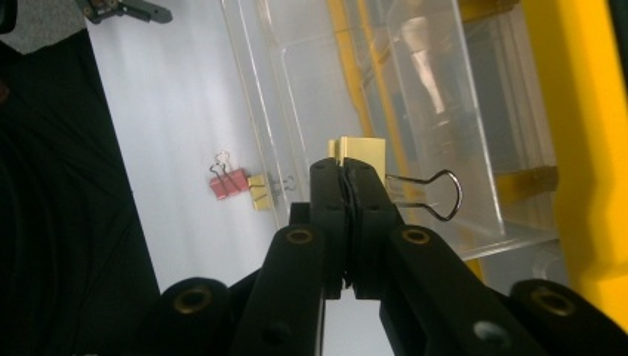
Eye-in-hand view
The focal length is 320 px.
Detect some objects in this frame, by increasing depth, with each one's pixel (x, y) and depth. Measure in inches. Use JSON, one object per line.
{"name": "yellow plastic frame", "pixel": [573, 43], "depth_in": 3.6}
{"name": "pink binder clip", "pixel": [225, 184], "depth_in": 15.1}
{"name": "black cloth", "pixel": [77, 276], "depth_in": 17.7}

